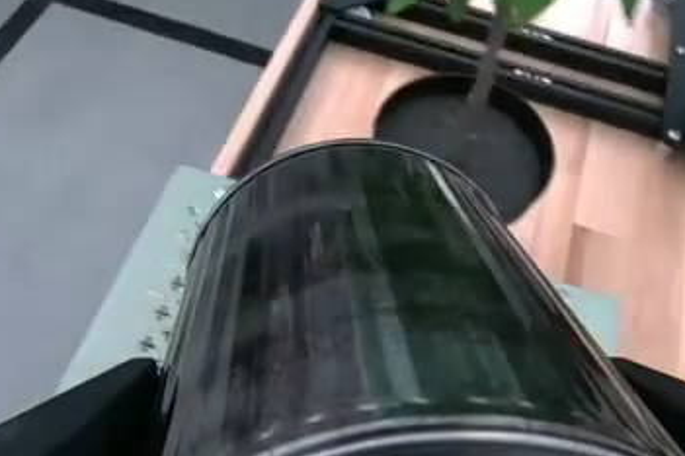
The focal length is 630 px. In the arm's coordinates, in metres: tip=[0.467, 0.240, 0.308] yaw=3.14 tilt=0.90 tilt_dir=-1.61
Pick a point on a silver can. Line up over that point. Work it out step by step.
Silver can: at (377, 375)
Going straight down, the gripper lands at: (383, 392)
Offset right in the image ≈ -0.005 m
Offset up in the image ≈ -0.013 m (as if seen from straight overhead; perspective puts the point's pixel above the landing spot)
Image right, in the arm's axes = (cos(yaw), sin(yaw)) = (cos(3.14), sin(3.14)) = (-1.000, 0.002)
Image up, in the arm's axes = (-sin(yaw), cos(yaw)) = (-0.002, -1.000)
Move = offset right × image right + offset up × image up = -0.005 × (-1.000, 0.002) + (-0.013) × (-0.002, -1.000) = (0.005, 0.013) m
Goal = tip + move = (0.467, 0.240) + (0.005, 0.013) = (0.472, 0.253) m
Length of the move = √(0.005² + 0.013²) = 0.014 m
Lined up to begin with (within 0.02 m)? 0.014 < 0.02, so yes
